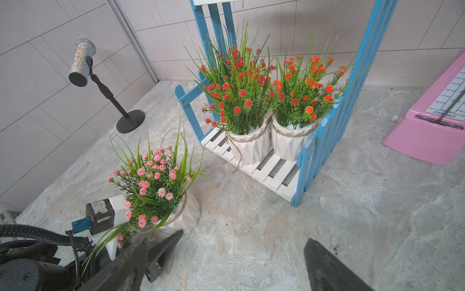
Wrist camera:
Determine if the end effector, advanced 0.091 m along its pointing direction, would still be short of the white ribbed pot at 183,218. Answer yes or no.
Yes.
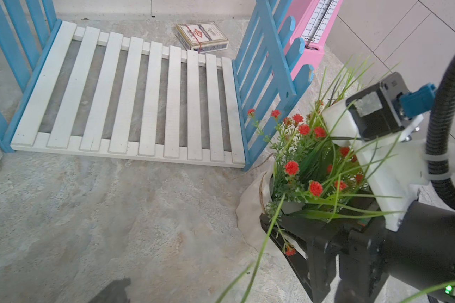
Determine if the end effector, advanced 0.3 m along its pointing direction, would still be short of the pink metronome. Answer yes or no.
Yes.
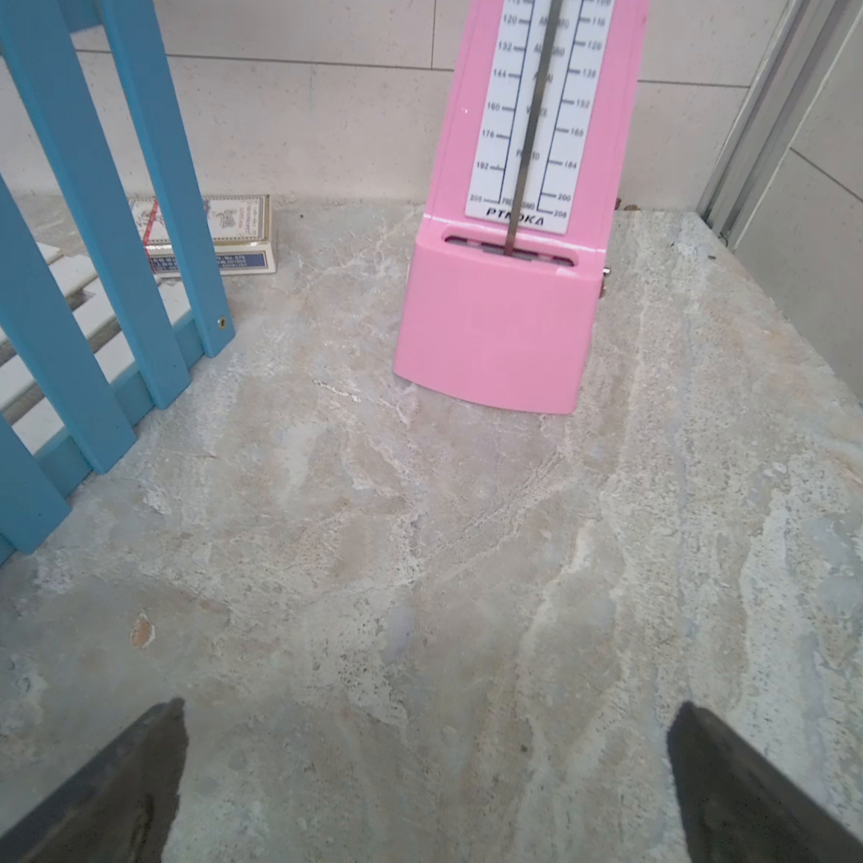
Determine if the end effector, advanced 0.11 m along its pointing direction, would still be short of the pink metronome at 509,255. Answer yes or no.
Yes.
